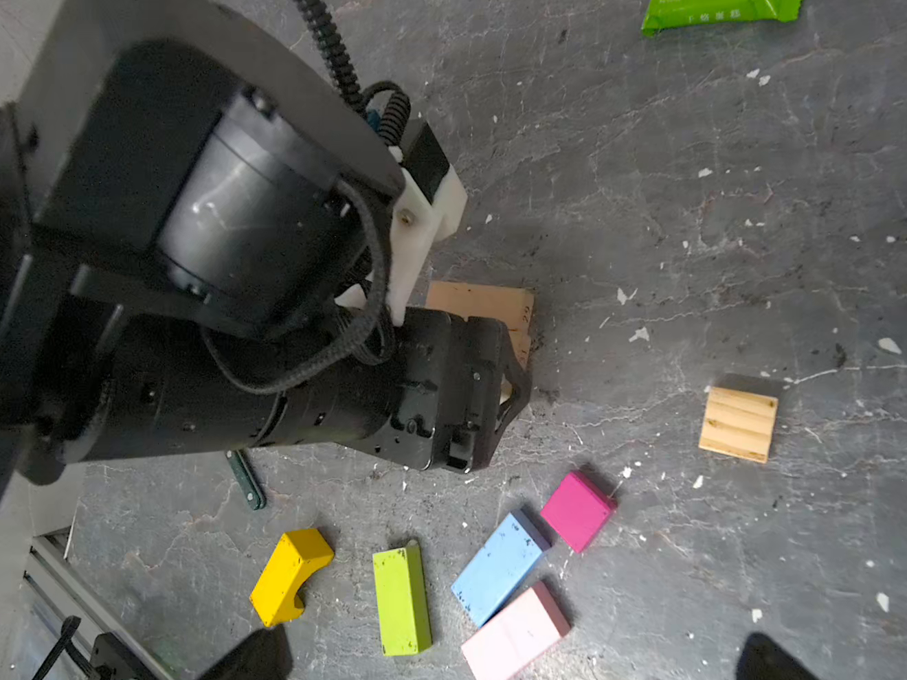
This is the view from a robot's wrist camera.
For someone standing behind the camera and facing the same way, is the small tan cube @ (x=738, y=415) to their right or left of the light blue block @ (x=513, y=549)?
Right.
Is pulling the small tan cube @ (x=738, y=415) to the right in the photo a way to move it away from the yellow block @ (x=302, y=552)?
Yes.
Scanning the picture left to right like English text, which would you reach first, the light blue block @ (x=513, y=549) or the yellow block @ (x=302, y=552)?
The yellow block.
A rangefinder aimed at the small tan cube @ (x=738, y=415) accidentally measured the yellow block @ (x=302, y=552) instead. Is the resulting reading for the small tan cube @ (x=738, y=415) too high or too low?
Too high.
